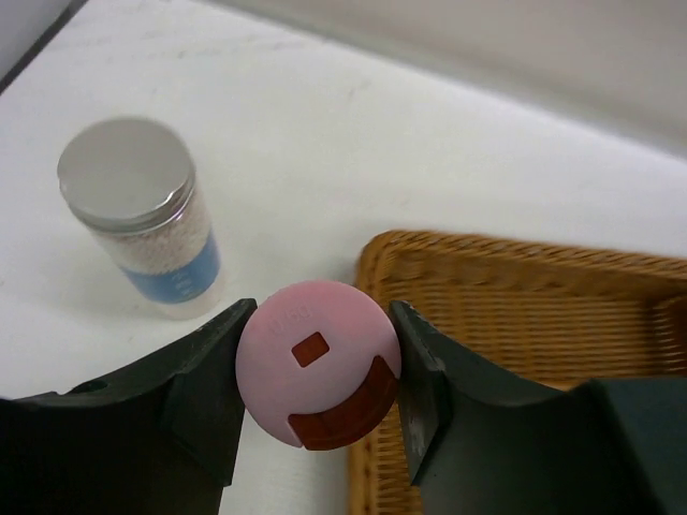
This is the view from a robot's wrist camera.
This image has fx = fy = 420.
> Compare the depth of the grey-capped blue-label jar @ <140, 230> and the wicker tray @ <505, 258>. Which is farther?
the wicker tray
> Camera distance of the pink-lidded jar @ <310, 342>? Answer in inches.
about 4.4 in
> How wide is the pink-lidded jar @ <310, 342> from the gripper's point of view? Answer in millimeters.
about 44 mm
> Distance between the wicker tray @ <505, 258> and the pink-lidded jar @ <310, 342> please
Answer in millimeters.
about 234 mm
